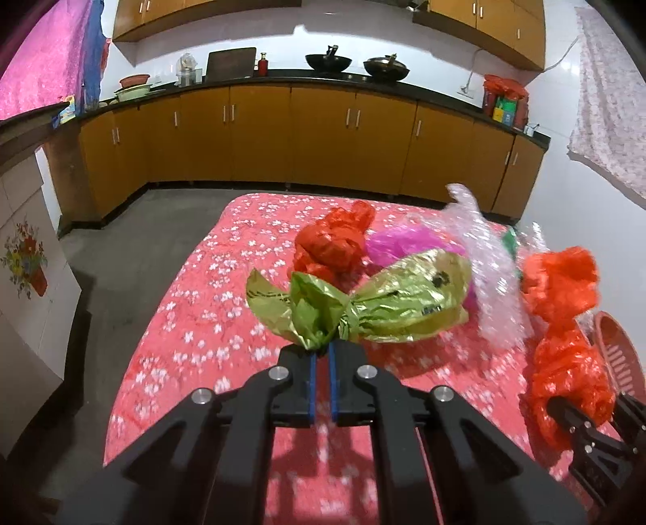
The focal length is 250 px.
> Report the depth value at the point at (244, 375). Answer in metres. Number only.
0.167
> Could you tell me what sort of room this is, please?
A kitchen.
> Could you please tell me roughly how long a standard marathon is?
A standard marathon is about 42.2 kilometres long.
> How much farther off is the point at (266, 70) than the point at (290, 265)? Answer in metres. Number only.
1.160
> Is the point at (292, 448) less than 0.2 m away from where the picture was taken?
Yes.
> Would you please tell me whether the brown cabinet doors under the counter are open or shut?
The cabinet doors under the counter are shut.
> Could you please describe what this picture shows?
A robot gripper holds a crumpled plastic bag above a table with a patterned cloth and more plastic bags, with a curved kitchen counter and brown cabinets behind.
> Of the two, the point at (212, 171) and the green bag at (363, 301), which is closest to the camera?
green bag at (363, 301)
